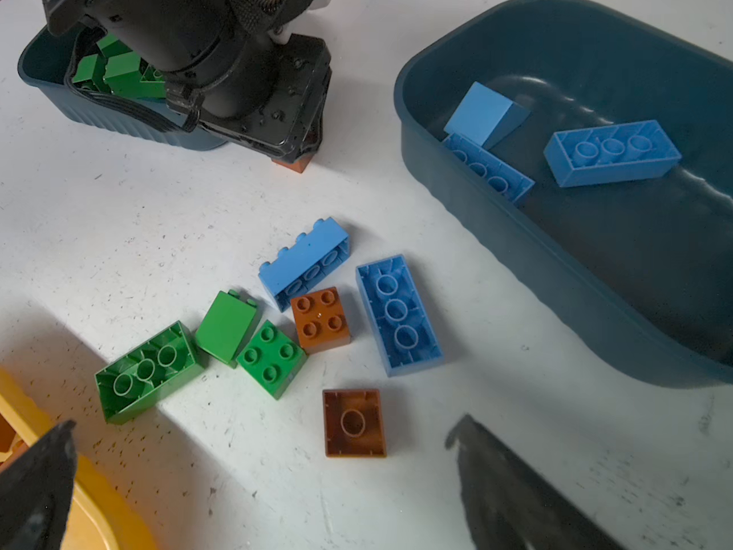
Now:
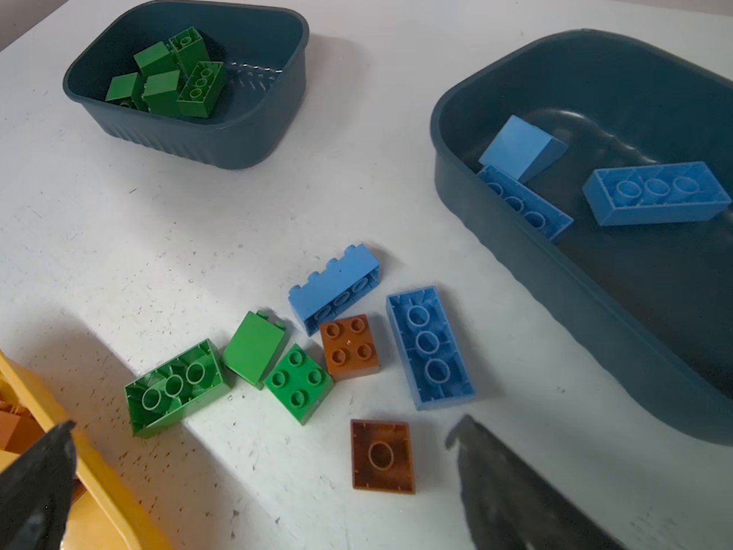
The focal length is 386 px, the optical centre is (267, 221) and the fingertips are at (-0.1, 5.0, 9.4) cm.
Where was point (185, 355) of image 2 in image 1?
[157, 338]
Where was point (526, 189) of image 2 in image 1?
[489, 154]
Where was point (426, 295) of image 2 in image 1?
[395, 264]
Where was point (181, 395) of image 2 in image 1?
[153, 379]
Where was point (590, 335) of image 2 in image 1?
[552, 293]
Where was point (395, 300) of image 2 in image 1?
[364, 271]
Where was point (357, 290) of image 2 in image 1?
[327, 263]
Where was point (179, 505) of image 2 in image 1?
[156, 487]
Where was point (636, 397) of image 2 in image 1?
[594, 349]
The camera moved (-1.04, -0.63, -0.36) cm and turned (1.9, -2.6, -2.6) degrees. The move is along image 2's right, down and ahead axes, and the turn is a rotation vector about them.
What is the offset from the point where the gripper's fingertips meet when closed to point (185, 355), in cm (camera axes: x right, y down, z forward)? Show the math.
In image 1: (157, 338)
Lens distortion: small
With the camera's turn undone = (157, 338) rotated by (-1.9, 2.6, 2.6) degrees = (169, 346)
Disparity in x = 169 − 185 = -16 px
Pixels from centre = 169 − 267 = -98 px
Depth = (focal length × move right − pixels from centre × move ahead) / disparity = (386 × (-1.04) − (-98) × (-0.36)) / (-16) = (-401.44 − 35.28) / (-16) = -436.72 / (-16) = 27.3 cm
Right of the camera ≈ -5.8 cm
Down from the camera ≈ 8.9 cm
From the fingertips = (right, down, depth) − fingertips = (-5.8, 8.9, 27.3) − (-0.1, 5.0, 9.4) = (-5.7, 3.9, 17.9) cm
Between the fingers? no
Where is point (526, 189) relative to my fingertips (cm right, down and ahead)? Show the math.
In image 1: (489, 154)
Lens distortion: small, but non-square pixels can throw off triangulation
Estimated depth ≈ 26.7 cm
Right of the camera = (x − centre x) × depth / focal length = (526 − 267) × 26.7 / 386 = 17.9 cm
Down from the camera = (y − centre y) × depth / focal length = (189 − 221) × 26.7 / 386 = -2.2 cm
From the fingertips = (right, down, depth) − fingertips = (17.9, -2.2, 26.7) − (-0.1, 5.0, 9.4) = (18.0, -7.2, 17.3) cm
Between the fingers? no
